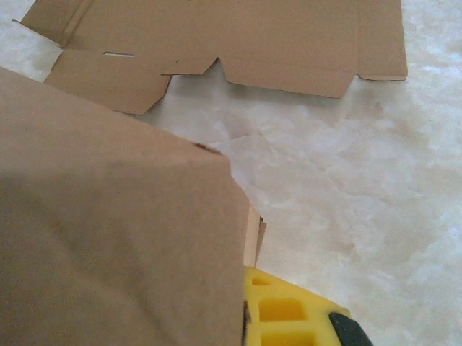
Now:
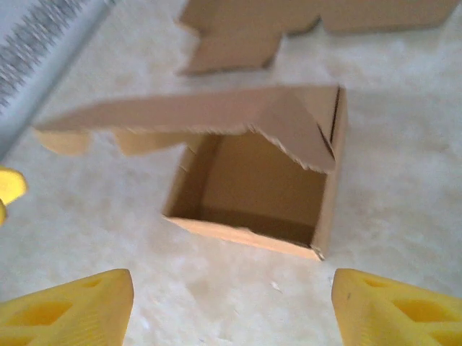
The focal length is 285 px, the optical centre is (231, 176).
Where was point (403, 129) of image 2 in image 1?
[310, 219]
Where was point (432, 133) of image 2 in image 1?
[338, 227]
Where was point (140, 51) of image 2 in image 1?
out of view
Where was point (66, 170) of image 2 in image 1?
out of view
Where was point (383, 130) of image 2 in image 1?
[289, 217]
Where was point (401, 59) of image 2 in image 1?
[306, 128]
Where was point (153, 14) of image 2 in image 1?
out of view
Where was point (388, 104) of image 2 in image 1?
[293, 184]
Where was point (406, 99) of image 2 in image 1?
[312, 179]
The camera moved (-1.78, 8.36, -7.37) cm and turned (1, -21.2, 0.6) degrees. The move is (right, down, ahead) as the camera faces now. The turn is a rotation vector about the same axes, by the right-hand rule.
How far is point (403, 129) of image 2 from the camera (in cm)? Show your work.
In image 1: (310, 219)
Lens distortion: small
Without the rotation = (310, 219) rotated by (-1, 21.2, -0.6) degrees = (445, 232)
Shift in y = 232 − 129 = 103 px
Pixels from centre = 232 − 176 = 56 px
Depth = (focal length × move down − pixels from centre × move ahead) ÷ shift = (285 × 8.36 − 56 × (-7.37)) ÷ 103 = (2382.6 − (-412.72)) ÷ 103 = 2795.32 ÷ 103 = 27.1 cm
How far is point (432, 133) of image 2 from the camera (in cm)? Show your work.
In image 1: (338, 227)
Lens distortion: small
Without the rotation = (338, 227) rotated by (-1, 21.2, -0.6) degrees = (487, 244)
Shift in y = 244 − 133 = 111 px
Pixels from centre = 244 − 176 = 68 px
Depth = (focal length × move down − pixels from centre × move ahead) ÷ shift = (285 × 8.36 − 68 × (-7.37)) ÷ 111 = (2382.6 − (-501.16)) ÷ 111 = 2883.76 ÷ 111 = 26.0 cm
